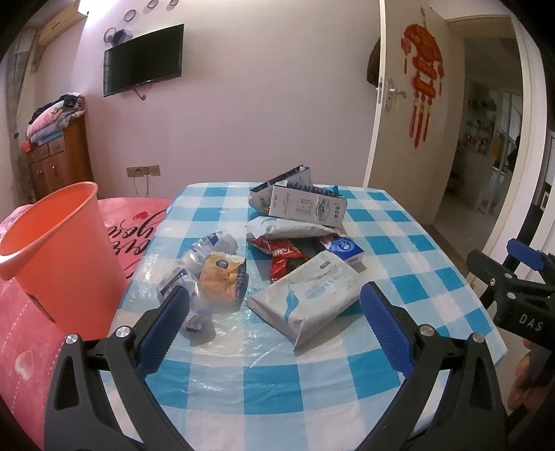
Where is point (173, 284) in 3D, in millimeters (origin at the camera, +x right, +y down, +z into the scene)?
(-126, 73, 237)

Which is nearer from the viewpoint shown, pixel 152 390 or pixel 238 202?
pixel 152 390

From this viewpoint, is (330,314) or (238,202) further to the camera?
(238,202)

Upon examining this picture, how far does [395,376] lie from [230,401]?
0.18m

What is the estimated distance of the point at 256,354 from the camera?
0.20 metres

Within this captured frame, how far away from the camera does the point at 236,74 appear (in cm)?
114.4

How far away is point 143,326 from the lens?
67mm

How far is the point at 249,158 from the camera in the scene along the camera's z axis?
1.48m

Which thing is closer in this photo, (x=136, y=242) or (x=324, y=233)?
(x=324, y=233)

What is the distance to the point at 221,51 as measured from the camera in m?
1.04

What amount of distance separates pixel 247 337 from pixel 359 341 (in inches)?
5.17

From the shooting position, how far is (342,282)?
25.9 cm

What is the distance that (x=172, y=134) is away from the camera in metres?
1.35

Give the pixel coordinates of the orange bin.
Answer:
(59,257)

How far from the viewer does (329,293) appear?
24.6 cm

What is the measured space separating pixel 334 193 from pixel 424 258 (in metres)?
0.22

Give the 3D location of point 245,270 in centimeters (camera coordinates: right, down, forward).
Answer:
(-4.0, 6.0, 28.4)

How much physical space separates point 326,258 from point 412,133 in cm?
129.8
